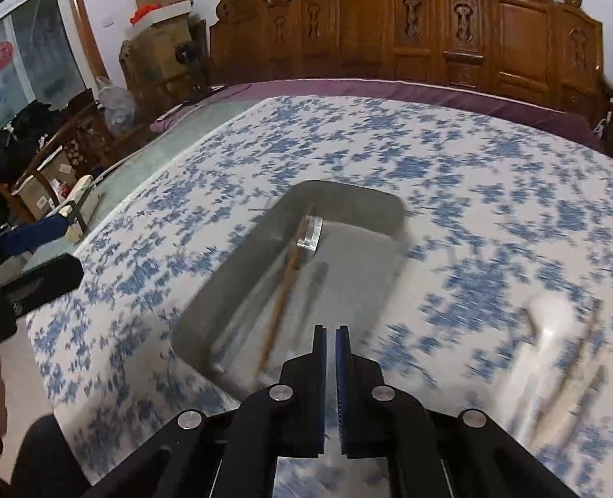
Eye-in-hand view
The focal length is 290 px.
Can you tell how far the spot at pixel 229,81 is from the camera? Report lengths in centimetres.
approximately 159.0 centimetres
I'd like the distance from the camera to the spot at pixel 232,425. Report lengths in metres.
approximately 0.064 metres
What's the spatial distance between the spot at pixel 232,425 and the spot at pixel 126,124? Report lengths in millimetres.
approximately 1950 millimetres
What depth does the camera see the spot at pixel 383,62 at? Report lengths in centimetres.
approximately 104.9 centimetres
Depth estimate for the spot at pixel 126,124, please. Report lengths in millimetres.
approximately 1441 millimetres
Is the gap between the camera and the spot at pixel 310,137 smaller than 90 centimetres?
yep
